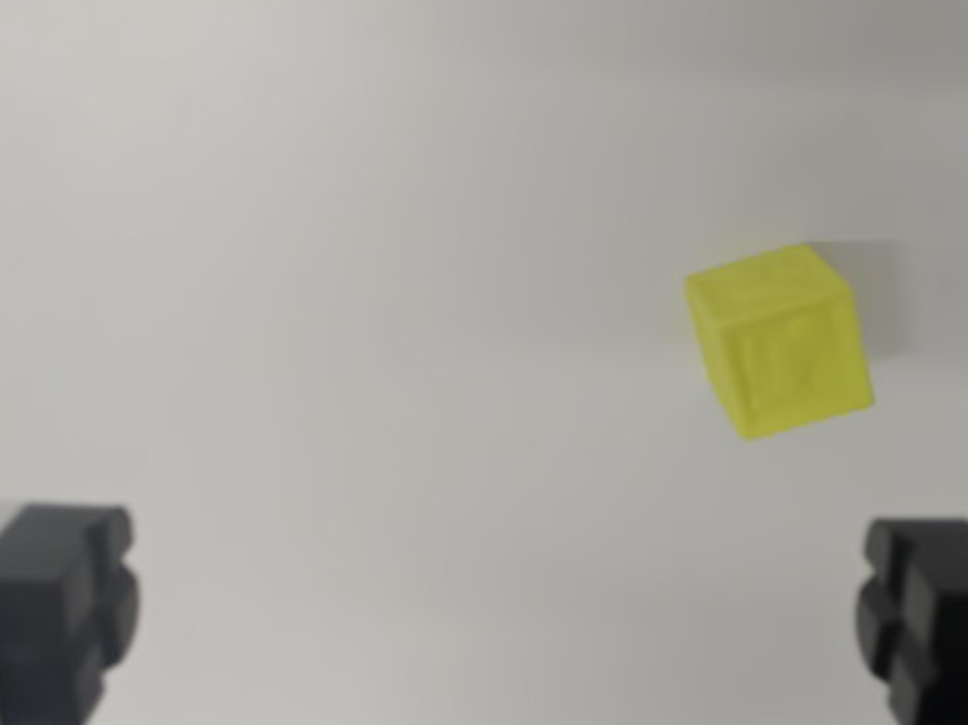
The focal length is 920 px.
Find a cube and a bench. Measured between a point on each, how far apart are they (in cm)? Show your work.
Cube: pixel (780, 341), depth: about 36.8 cm
Bench: pixel (308, 176), depth: about 39.2 cm
Gap across the image: about 20.4 cm
Depth gap = 39.2 - 36.8 = 2.4 cm
Distance = sqrt(gap across the image^2 + depth gap^2) = sqrt(20.4^2 + 2.4^2) = 20.5 cm
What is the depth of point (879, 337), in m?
0.417
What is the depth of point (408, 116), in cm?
38.4
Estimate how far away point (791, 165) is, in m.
0.391
